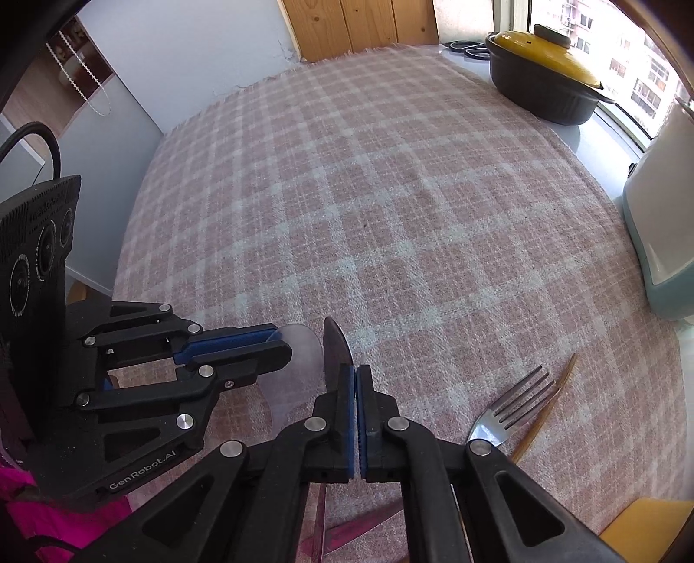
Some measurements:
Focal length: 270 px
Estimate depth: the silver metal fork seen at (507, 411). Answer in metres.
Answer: Somewhere near 0.121 metres.
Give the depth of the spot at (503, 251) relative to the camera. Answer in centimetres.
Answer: 15.4 centimetres or so.
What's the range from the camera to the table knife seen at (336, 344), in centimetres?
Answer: That's 13.3 centimetres.
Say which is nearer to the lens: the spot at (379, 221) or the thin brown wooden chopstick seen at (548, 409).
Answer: The thin brown wooden chopstick seen at (548, 409), by the look of it.
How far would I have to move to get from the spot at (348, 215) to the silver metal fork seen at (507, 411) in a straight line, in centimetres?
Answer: approx 16.6 centimetres
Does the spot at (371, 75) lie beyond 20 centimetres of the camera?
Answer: yes
